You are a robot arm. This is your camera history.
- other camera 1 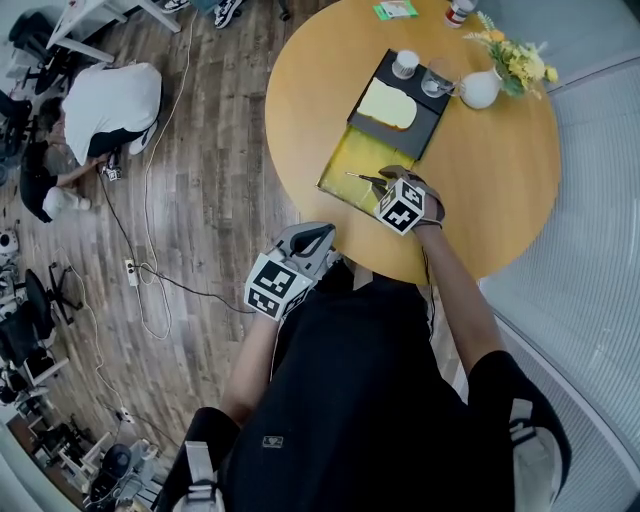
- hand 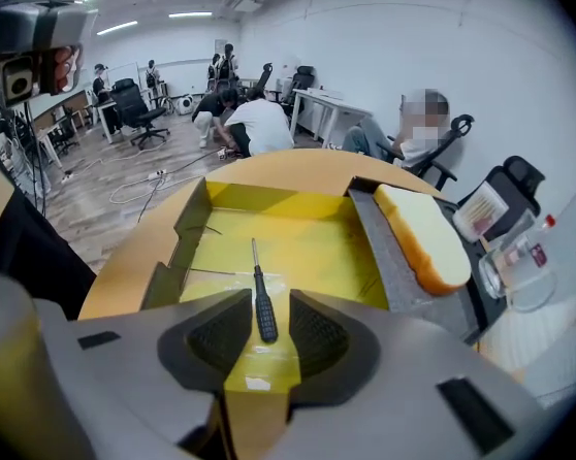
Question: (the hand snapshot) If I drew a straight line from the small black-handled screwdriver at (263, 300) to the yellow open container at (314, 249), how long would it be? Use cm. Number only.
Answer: 9.2

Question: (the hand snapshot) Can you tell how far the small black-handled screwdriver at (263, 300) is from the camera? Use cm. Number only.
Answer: 14.3

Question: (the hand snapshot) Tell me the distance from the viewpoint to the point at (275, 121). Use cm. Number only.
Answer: 106.5

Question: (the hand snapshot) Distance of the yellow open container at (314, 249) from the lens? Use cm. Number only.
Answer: 20.1

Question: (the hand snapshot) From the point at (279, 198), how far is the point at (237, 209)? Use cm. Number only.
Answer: 6.2

